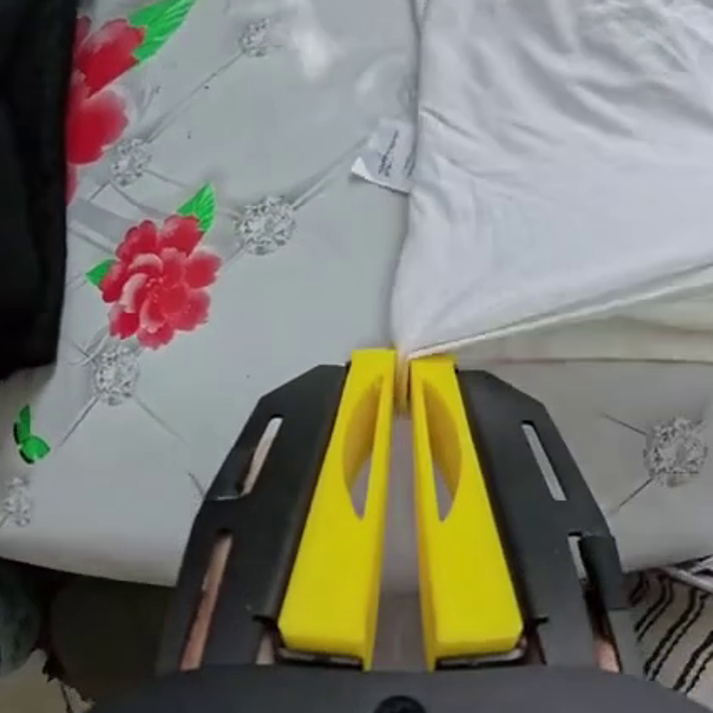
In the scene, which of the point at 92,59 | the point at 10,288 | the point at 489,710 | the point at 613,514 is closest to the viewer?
the point at 489,710

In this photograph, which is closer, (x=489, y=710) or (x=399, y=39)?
(x=489, y=710)

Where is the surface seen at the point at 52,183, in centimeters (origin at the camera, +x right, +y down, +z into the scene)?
(-20.6, -11.4, 27.0)

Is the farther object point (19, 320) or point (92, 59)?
point (92, 59)

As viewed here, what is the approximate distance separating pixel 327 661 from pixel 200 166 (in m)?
0.27

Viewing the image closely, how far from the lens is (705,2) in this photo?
215 mm

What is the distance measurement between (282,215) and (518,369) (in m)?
0.15

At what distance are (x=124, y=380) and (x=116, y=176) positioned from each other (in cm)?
13.5

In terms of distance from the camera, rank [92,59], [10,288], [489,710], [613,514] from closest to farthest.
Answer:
1. [489,710]
2. [613,514]
3. [10,288]
4. [92,59]

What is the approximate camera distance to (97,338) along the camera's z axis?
0.26 m

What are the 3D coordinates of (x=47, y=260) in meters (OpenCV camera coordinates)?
(-0.198, -0.060, 0.263)

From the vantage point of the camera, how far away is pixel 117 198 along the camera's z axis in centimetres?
27.3

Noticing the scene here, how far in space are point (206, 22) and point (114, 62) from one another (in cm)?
7.8

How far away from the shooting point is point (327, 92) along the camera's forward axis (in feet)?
0.83

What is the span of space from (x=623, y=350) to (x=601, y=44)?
7.67 inches

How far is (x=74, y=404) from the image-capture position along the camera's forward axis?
0.26 m

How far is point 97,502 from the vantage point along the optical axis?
0.815 feet

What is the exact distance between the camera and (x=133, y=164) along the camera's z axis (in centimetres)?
27.4

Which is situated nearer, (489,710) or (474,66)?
(489,710)

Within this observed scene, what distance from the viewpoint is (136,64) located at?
286mm

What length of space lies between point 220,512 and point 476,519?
0.04m

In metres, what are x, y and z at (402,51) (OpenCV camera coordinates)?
(0.024, -0.183, 0.247)

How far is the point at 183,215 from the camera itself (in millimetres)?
261
